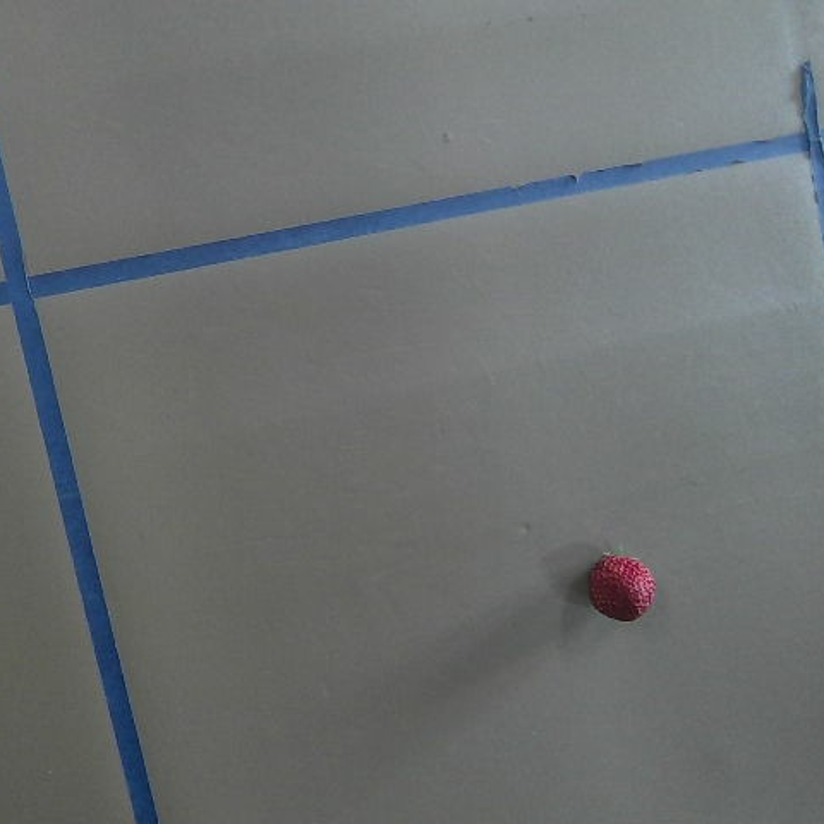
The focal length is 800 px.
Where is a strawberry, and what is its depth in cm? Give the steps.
Position in the image: (624, 584)
Endpoints: (591, 587), (654, 587)
Apparent size = 654 - 591 = 63 px
Physical size ≈ 2.8 cm
Distance = focal length × physical size / apparent size = 800 × 2.8 / 63 = 35.6 cm
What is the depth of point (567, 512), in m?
0.391
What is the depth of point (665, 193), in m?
0.395
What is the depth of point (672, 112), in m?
0.394
